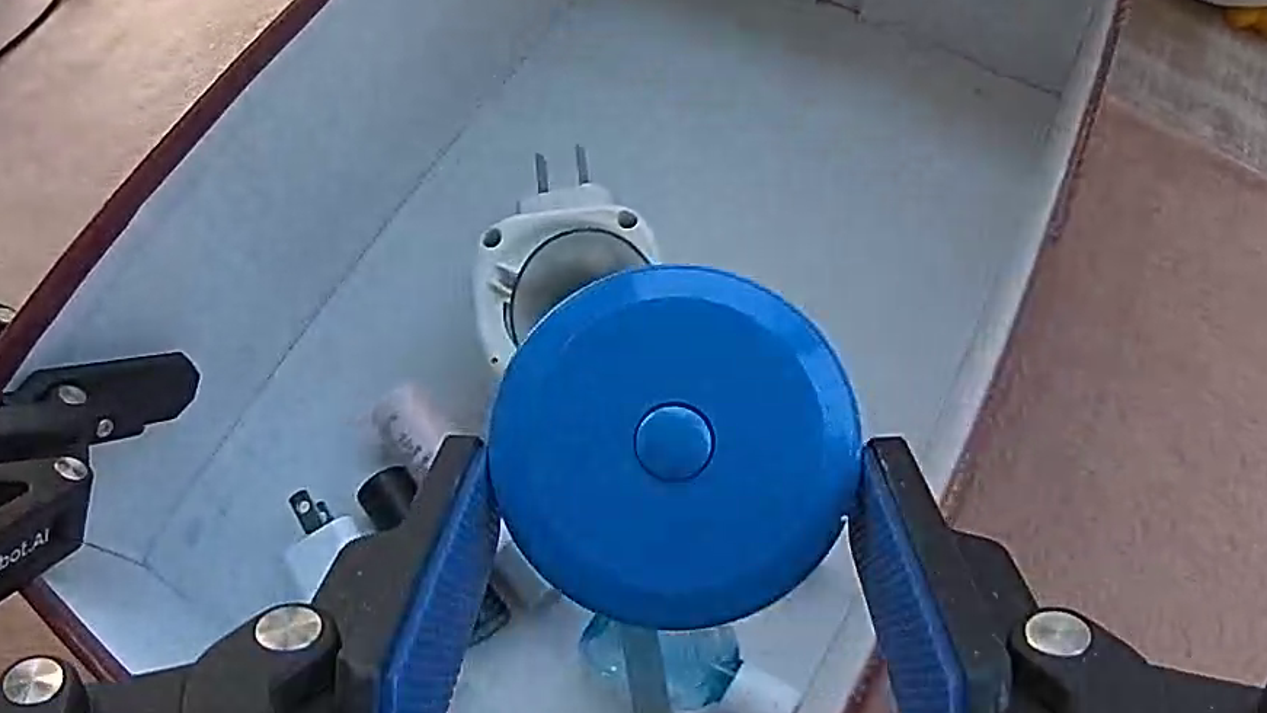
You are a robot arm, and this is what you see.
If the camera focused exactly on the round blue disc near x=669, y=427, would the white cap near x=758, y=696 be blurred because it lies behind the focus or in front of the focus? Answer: Behind the focus.
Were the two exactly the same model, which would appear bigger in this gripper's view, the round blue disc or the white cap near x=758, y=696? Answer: The round blue disc.
